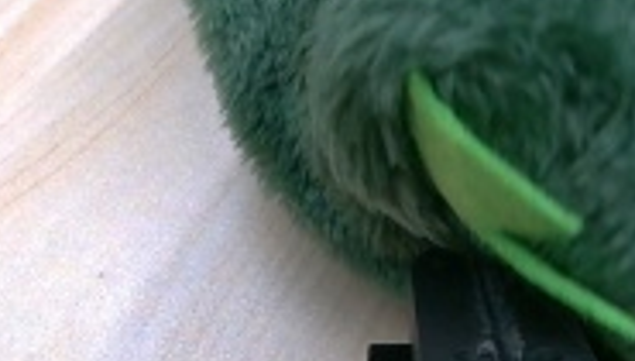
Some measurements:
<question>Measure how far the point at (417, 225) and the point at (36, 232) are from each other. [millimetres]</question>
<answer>82 mm</answer>
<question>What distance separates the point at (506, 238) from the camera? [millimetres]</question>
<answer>82 mm</answer>
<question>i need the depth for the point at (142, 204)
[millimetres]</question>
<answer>144 mm</answer>
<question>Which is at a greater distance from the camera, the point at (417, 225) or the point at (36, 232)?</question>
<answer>The point at (36, 232)</answer>
